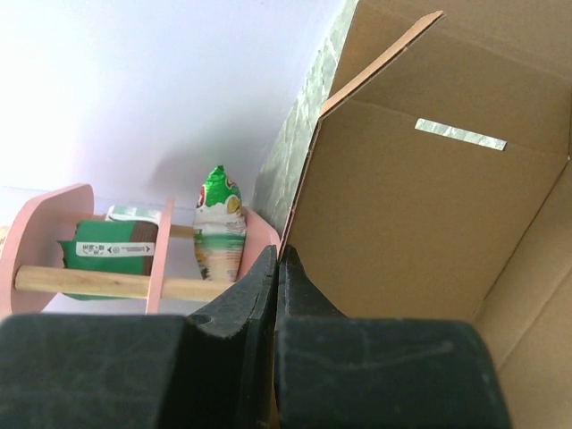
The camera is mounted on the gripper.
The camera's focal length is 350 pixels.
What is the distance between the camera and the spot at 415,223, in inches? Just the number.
6.7
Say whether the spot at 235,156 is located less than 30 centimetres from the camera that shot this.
no
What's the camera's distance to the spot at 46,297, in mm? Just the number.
523
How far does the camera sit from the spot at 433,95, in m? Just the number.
0.138
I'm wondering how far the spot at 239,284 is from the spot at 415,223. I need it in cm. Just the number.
10.1
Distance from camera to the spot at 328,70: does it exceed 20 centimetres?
yes
